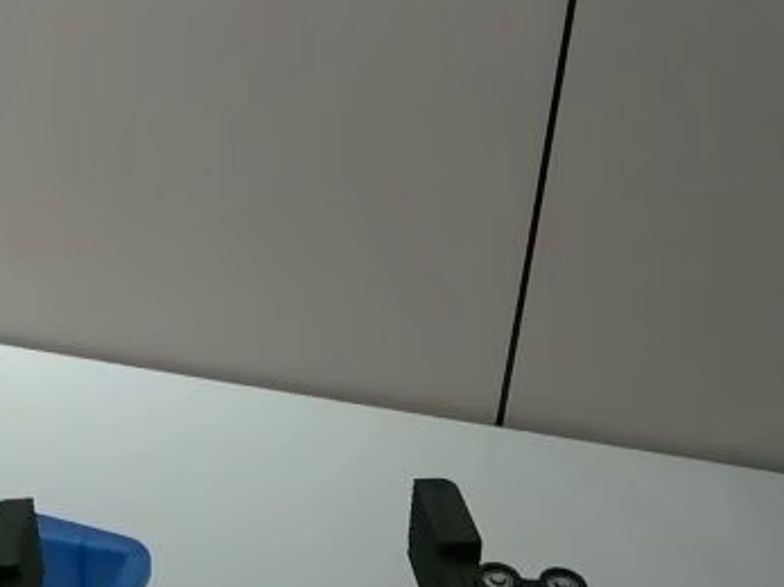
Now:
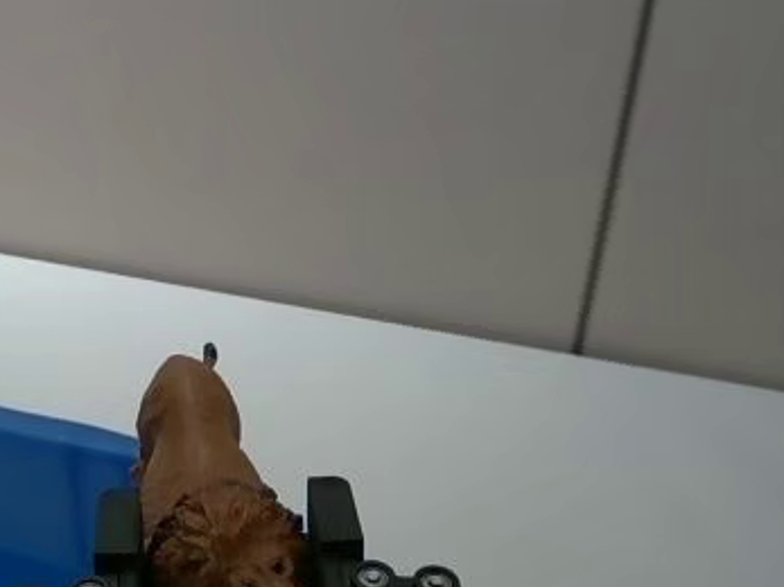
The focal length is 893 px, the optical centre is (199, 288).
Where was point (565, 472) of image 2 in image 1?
[497, 543]
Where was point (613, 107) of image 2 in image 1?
[526, 194]
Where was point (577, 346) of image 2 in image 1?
[499, 419]
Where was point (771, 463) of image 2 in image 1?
[683, 527]
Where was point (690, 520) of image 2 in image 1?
[614, 585]
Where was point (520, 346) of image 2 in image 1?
[448, 419]
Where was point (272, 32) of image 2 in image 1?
[206, 122]
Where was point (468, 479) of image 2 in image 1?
hidden
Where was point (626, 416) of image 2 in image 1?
[550, 486]
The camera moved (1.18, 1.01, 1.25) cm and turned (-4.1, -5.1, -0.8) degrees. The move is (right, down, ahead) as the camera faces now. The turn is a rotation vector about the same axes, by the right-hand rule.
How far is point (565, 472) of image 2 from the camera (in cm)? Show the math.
Match in image 1: (497, 543)
Lens distortion: small
With the camera's turn undone = (497, 543) rotated by (4.1, 5.1, 0.8) degrees = (579, 487)
Shift in y = 487 - 472 = 15 px
Pixels from centre = 487 - 288 = 199 px
Depth = (focal length * move down - pixels from centre * move ahead) / shift = (893 * 1.01 - 199 * 1.25) / 15 = (901.93 - 248.75) / 15 = 653.18 / 15 = 43.5 cm
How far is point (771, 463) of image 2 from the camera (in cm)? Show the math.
Match in image 1: (683, 527)
Lens distortion: small
With the camera's turn undone = (683, 527) rotated by (4.1, 5.1, 0.8) degrees = (779, 478)
Shift in y = 478 - 463 = 15 px
Pixels from centre = 478 - 288 = 190 px
Depth = (focal length * move down - pixels from centre * move ahead) / shift = (893 * 1.01 - 190 * 1.25) / 15 = (901.93 - 237.5) / 15 = 664.43 / 15 = 44.3 cm
